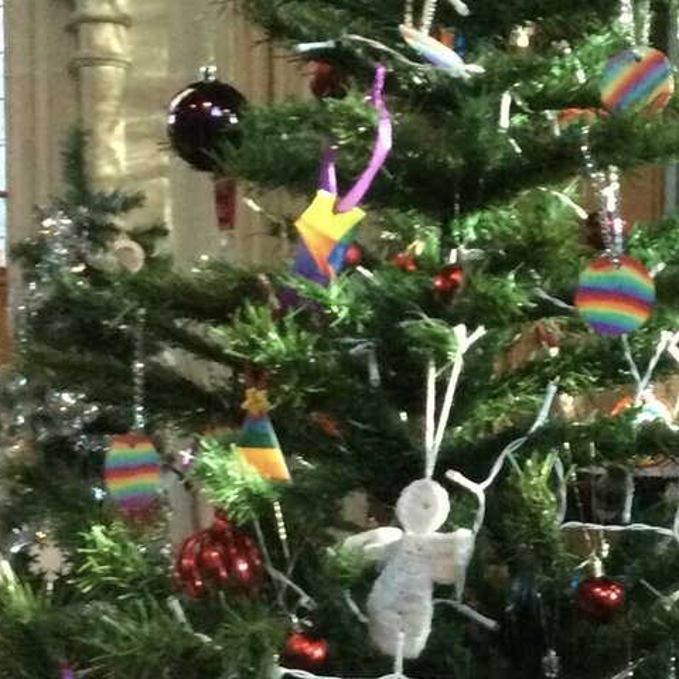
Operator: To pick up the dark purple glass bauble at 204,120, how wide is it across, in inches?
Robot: 2.9 inches
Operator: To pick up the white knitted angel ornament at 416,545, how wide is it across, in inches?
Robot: 3.4 inches
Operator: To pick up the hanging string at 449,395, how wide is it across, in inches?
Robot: 0.8 inches
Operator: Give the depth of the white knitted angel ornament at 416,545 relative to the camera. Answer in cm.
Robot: 137.5 centimeters
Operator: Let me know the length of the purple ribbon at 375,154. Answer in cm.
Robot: 10.9 centimeters
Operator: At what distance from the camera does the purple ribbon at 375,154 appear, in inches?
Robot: 55.2 inches
